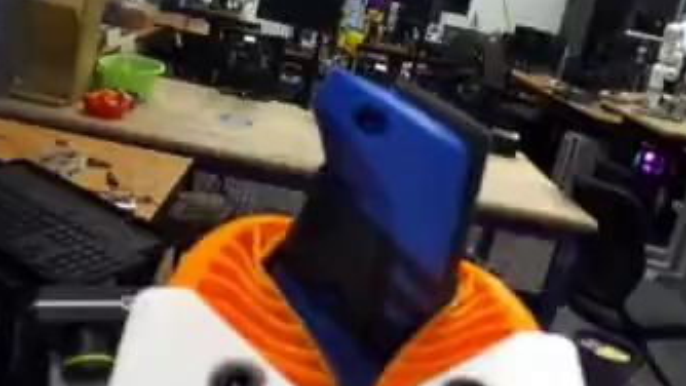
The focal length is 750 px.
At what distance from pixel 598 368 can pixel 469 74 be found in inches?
185.40

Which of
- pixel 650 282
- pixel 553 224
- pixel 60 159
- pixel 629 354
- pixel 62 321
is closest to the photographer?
pixel 62 321

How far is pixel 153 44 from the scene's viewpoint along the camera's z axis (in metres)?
3.765

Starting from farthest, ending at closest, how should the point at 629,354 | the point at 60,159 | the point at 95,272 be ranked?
the point at 60,159
the point at 95,272
the point at 629,354

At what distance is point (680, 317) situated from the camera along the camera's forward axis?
2.338 meters

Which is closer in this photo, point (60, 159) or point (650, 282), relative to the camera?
point (60, 159)

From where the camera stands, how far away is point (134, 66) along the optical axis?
2490 millimetres

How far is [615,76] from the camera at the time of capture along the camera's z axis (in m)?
5.599

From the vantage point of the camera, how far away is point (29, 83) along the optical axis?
2214 millimetres

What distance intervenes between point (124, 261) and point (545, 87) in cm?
475.4

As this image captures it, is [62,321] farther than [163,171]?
No

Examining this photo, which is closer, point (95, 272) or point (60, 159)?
point (95, 272)

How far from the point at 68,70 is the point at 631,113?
3.482 m

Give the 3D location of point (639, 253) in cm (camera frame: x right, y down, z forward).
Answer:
(86.0, 17.5, 220.7)

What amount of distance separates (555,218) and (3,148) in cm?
148.0

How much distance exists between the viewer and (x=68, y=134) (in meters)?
1.927

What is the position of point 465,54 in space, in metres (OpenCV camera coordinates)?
(0.874, -0.996, 5.382)

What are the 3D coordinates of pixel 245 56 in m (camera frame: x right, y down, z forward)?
(-0.431, -0.605, 3.298)

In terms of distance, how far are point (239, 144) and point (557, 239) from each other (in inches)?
39.38

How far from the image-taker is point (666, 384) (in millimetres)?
2757

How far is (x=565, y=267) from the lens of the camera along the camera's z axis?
2.230m

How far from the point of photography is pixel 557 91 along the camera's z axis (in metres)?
5.237

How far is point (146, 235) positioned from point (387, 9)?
4010 mm
